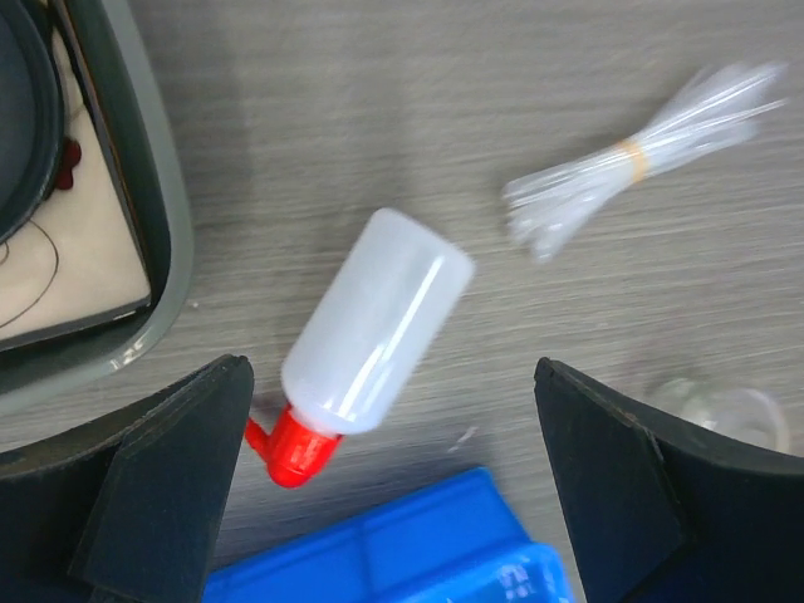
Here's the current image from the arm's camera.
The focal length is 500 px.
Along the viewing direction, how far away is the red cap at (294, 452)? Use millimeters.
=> It's roughly 245 mm from the lens.
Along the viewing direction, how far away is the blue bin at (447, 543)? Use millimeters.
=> It's roughly 252 mm from the lens.
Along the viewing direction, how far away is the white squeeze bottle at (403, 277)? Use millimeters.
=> It's roughly 227 mm from the lens.
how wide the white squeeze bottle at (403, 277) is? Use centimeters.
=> Close to 6 cm.
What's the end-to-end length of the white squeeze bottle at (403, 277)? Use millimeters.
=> Approximately 147 mm.
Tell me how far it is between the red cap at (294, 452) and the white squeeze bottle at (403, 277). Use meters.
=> I get 0.10 m.
